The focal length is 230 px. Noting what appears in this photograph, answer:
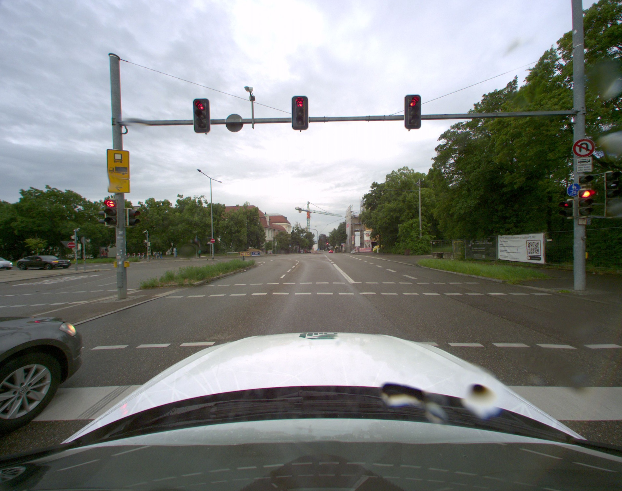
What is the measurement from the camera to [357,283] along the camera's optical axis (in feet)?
30.8

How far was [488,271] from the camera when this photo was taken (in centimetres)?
1090

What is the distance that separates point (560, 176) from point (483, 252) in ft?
29.5

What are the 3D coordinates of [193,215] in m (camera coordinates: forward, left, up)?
(50.58, 26.40, 6.24)

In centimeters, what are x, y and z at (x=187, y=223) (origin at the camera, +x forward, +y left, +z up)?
(5392, 2968, 464)

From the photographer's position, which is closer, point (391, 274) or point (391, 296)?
point (391, 296)

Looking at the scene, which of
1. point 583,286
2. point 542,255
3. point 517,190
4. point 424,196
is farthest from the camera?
point 424,196

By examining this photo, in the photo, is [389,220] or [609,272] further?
[389,220]

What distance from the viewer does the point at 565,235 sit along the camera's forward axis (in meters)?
14.8

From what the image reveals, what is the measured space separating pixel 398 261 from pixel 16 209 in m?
61.9

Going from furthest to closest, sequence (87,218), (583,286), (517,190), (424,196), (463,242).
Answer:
(87,218), (424,196), (463,242), (517,190), (583,286)

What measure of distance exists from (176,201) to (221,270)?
5603cm

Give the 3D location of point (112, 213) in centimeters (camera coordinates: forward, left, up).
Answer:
(5667, 4950, 724)

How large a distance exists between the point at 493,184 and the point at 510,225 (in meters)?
2.85

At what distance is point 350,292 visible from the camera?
766 cm

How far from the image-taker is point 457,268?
13096 mm

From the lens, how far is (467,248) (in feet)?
66.2

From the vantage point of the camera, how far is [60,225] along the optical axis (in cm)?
4107

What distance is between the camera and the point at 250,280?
35.6 ft

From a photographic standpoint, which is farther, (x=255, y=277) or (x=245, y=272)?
(x=245, y=272)

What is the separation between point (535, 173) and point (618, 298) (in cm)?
978

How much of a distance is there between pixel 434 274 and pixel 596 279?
18.6ft

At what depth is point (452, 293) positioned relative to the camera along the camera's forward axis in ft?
24.7
